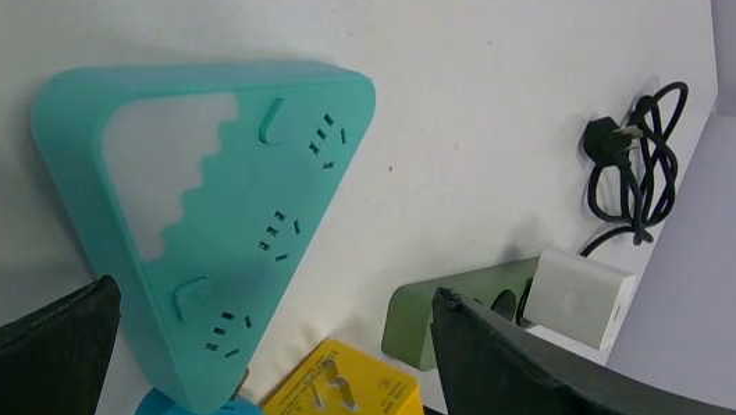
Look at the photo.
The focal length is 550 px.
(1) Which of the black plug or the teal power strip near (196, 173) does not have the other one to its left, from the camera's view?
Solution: The teal power strip
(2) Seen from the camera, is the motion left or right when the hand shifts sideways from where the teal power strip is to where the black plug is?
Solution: Right
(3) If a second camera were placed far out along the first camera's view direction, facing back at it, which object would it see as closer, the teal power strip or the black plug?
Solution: The black plug
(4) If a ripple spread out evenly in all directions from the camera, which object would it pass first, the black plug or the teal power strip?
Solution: The teal power strip
